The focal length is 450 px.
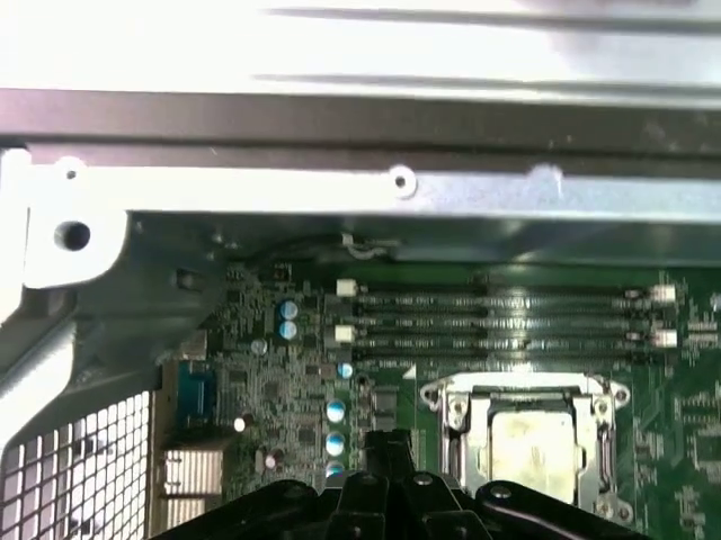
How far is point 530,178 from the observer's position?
7.0cm

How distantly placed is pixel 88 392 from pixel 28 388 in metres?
0.06

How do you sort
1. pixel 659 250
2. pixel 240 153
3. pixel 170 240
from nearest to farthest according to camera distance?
1. pixel 240 153
2. pixel 170 240
3. pixel 659 250

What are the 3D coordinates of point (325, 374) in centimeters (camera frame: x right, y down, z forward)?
(-1.6, 4.7, 21.3)

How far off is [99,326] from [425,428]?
0.536ft

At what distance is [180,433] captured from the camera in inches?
7.73

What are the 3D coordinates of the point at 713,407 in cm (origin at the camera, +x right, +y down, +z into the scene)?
(17.7, 6.6, 22.0)

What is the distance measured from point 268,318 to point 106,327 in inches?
4.77

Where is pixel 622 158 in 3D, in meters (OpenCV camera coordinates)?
(0.042, -0.019, 0.071)

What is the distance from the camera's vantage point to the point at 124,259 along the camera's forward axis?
71 millimetres

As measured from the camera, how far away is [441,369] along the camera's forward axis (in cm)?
21.7

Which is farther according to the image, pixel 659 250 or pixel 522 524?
pixel 659 250

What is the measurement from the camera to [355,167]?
6.9 cm

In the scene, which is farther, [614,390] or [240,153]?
[614,390]

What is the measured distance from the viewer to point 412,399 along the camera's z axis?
21.6 centimetres

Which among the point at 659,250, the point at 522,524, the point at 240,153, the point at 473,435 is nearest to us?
the point at 240,153

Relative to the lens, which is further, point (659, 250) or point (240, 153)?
point (659, 250)

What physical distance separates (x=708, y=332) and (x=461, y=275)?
130 millimetres

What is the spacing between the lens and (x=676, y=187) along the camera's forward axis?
7.1 centimetres

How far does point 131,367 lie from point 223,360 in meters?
0.09

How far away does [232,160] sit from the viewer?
0.07 meters

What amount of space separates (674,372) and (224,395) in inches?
8.75

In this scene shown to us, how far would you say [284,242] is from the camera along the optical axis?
16.3cm
